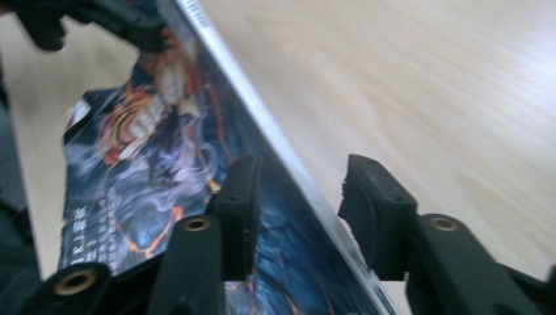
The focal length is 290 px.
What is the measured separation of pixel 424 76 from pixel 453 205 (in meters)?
0.105

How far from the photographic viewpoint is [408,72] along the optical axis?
22.4 cm

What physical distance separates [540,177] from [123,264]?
25.8cm

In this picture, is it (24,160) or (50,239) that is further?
(24,160)

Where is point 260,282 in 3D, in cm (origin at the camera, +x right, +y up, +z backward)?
(-0.9, -6.8, -15.5)

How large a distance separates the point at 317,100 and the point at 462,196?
11.8 cm

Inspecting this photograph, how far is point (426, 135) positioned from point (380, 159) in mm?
37

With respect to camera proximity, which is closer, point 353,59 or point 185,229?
point 185,229

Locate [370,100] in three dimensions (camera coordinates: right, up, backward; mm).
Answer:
(70, 43, -216)

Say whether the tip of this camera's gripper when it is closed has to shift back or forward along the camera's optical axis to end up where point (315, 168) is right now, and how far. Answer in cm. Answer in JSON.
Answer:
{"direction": "forward", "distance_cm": 8.2}

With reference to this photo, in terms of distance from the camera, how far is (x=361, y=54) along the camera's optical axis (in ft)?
0.791

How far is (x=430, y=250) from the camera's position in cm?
6.1

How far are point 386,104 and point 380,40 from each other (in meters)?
0.072

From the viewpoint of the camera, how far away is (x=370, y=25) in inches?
10.12

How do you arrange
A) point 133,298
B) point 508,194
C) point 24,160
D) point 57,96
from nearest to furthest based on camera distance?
1. point 133,298
2. point 508,194
3. point 24,160
4. point 57,96

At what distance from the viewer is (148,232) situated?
7.16 inches

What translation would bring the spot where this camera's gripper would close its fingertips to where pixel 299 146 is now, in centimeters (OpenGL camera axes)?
(0.7, 1.5, -9.3)

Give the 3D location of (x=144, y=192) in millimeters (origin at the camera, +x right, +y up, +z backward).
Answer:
(-92, -24, -197)

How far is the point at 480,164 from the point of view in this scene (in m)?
0.178

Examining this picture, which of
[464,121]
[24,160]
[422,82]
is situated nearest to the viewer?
[464,121]

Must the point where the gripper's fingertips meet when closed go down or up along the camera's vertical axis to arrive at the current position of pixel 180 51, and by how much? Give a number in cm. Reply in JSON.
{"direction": "up", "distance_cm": 7.4}

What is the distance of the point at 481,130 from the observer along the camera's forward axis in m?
0.190

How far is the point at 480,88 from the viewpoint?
20.6 cm

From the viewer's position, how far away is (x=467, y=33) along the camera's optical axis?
0.235 meters

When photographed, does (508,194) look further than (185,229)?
Yes

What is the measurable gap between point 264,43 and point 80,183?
19.3cm

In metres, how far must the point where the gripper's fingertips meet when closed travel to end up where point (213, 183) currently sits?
0.092
